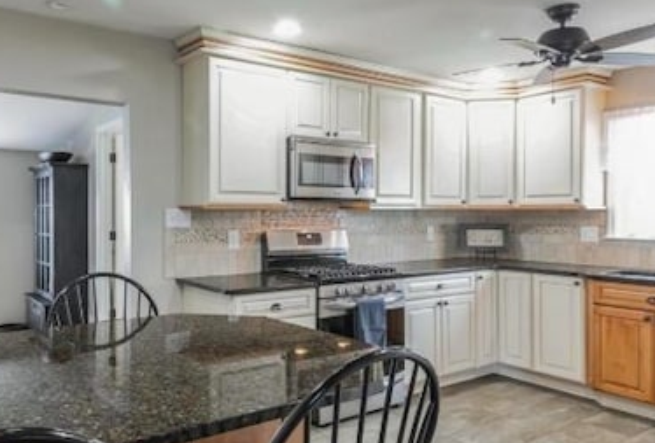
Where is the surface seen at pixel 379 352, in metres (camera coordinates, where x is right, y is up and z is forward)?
(0.10, -0.27, 1.23)

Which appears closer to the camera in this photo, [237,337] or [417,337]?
[237,337]

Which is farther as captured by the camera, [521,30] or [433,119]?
[433,119]

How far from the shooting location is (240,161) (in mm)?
3528

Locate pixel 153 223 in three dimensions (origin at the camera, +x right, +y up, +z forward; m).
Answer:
(-1.07, -0.01, 3.48)

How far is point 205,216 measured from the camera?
12.4 feet

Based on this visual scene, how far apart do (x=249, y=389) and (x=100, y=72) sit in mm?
2467

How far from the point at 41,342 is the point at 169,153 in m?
1.90

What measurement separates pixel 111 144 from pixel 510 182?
10.9 feet

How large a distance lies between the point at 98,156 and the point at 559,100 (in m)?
3.76

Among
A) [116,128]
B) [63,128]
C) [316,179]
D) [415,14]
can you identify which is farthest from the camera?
[63,128]

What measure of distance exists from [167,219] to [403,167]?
1.89 meters

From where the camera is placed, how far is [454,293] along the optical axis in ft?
14.7

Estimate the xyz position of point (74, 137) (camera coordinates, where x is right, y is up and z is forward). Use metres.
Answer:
(-2.78, 0.92, 6.08)

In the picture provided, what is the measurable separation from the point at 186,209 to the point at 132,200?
1.23ft

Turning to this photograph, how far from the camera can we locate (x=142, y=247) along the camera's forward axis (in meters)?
3.43

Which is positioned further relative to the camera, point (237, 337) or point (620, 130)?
point (620, 130)

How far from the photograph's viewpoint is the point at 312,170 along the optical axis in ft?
12.6

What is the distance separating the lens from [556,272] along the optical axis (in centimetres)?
443

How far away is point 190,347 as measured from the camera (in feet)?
6.01

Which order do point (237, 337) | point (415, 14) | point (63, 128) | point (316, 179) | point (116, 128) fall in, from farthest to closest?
point (63, 128), point (116, 128), point (316, 179), point (415, 14), point (237, 337)

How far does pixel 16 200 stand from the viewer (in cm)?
654

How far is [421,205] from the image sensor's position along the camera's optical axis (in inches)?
185
